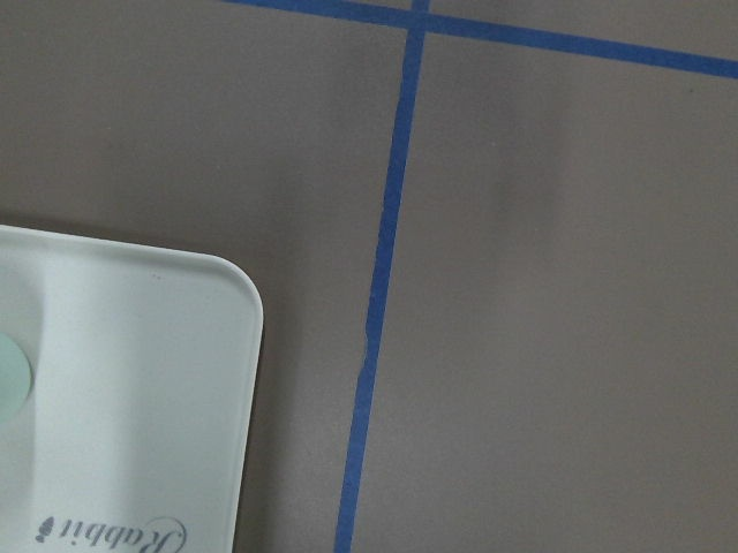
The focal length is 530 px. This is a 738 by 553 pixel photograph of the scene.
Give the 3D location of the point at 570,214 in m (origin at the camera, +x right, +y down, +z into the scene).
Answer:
(0.118, -0.035, 0.314)

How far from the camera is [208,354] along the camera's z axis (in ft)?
1.022

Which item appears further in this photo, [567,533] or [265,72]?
[567,533]

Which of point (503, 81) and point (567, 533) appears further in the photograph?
point (567, 533)

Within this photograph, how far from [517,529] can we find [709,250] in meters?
0.205

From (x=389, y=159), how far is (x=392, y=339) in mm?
106

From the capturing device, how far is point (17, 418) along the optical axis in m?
0.312

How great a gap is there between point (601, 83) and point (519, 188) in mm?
77

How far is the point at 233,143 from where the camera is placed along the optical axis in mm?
307

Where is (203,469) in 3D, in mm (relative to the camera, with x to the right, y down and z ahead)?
(-99, 116, 316)

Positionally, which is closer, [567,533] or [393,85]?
[393,85]

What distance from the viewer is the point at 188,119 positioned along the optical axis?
305 mm

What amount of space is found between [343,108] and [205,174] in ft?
0.288

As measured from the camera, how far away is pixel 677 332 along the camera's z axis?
32.1cm

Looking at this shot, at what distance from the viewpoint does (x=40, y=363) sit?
12.20 inches

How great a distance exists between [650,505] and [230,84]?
35.8 centimetres

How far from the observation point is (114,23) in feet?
0.986

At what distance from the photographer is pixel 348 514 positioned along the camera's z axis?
1.062 feet

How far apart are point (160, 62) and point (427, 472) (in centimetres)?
28.7

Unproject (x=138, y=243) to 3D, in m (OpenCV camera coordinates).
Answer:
(-0.134, -0.018, 0.309)

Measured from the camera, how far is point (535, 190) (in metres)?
0.312
